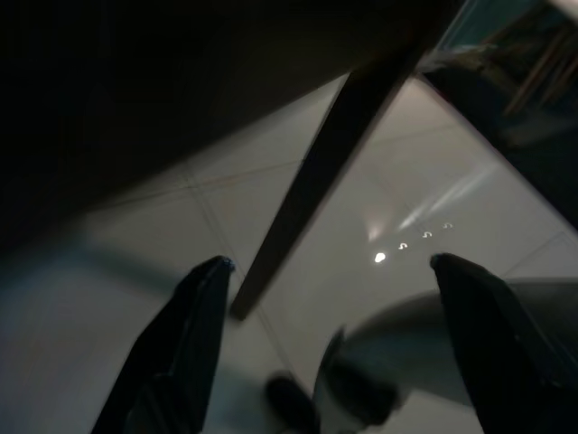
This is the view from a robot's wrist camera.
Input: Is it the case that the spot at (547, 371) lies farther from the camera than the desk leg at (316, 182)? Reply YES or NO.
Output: NO.
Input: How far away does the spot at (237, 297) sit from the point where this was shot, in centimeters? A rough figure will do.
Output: 65 centimeters or so.
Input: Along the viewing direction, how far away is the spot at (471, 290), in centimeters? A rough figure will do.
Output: Maybe 9 centimeters.
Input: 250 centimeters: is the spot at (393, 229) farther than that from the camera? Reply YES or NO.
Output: NO.
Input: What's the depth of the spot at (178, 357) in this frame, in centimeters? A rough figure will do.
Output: It's 7 centimeters away.
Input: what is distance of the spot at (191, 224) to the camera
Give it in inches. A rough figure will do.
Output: 34 inches from the camera.
